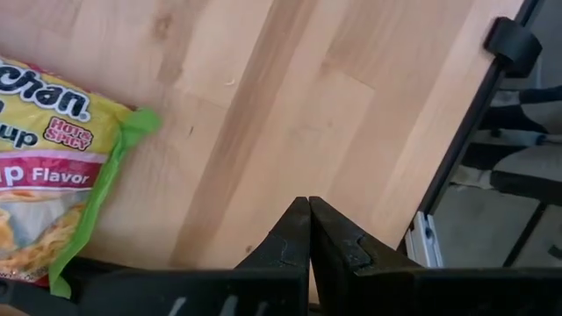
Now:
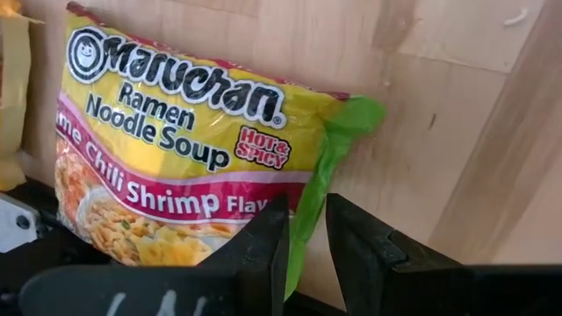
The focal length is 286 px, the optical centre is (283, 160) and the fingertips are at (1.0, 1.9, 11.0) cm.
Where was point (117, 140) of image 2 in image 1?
out of view
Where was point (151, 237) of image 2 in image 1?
out of view
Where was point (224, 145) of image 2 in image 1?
[34, 129]
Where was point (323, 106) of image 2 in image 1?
[119, 112]
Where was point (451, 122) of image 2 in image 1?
[201, 132]
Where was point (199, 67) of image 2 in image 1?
[11, 66]
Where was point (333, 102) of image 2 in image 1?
[126, 110]
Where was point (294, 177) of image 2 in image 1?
[94, 157]
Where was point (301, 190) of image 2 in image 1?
[99, 168]
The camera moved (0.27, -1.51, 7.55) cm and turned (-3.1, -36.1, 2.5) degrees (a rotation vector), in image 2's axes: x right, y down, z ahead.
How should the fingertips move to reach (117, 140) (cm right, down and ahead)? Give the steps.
Match in image 1: out of view, so can't triangulate
Depth by eye: about 11.1 cm
Right of the camera = (x - centre x) * depth / focal length = (117 - 283) * 11.1 / 286 = -6.4 cm
Down from the camera = (y - centre y) * depth / focal length = (140 - 160) * 11.1 / 286 = -0.8 cm
Offset = (right, down, depth) - fingertips = (-6.4, -0.8, 11.1) - (1.0, 1.9, 11.0) = (-7.4, -2.7, 0.1) cm
Between the fingers? no
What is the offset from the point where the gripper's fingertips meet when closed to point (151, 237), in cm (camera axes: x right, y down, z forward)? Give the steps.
Match in image 1: out of view, so can't triangulate
Depth by eye: about 11.2 cm
Right of the camera = (x - centre x) * depth / focal length = (151 - 283) * 11.2 / 286 = -5.2 cm
Down from the camera = (y - centre y) * depth / focal length = (237 - 160) * 11.2 / 286 = 3.0 cm
Offset = (right, down, depth) - fingertips = (-5.2, 3.0, 11.2) - (1.0, 1.9, 11.0) = (-6.2, 1.1, 0.2) cm
Between the fingers? no
